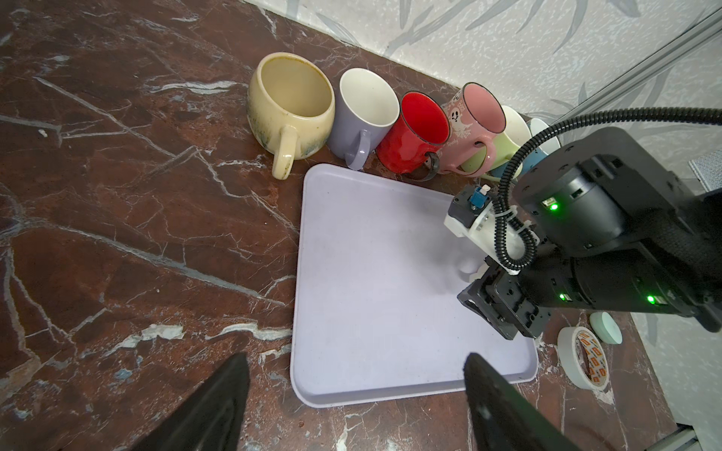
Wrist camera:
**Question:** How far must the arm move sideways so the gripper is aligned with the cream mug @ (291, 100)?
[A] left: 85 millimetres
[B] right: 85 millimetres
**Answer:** A

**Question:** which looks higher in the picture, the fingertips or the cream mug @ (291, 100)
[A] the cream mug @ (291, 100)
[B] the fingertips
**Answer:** A

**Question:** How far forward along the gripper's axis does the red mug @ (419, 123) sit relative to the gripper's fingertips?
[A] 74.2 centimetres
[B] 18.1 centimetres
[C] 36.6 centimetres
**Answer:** C

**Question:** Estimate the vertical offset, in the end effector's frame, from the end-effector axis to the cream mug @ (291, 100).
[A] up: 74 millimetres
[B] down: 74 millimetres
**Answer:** A

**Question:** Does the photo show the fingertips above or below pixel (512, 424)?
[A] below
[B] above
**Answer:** B

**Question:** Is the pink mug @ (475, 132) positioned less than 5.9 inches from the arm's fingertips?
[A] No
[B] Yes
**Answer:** A

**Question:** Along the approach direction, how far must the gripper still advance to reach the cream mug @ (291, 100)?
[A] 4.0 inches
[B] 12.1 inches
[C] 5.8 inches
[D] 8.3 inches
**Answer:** B

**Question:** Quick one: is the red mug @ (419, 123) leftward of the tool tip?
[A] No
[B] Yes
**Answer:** A

